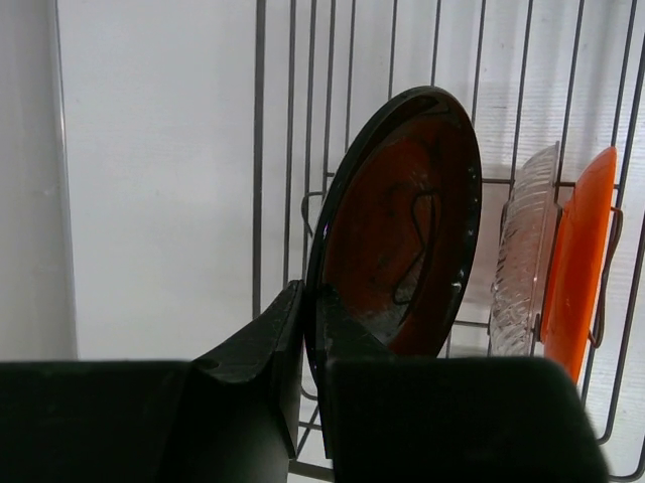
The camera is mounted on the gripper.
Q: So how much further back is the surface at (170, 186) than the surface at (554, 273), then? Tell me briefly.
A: My estimate is 7.0 inches.
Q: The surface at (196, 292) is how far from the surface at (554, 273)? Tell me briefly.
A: About 11.9 inches apart.
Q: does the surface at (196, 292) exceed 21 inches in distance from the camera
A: no
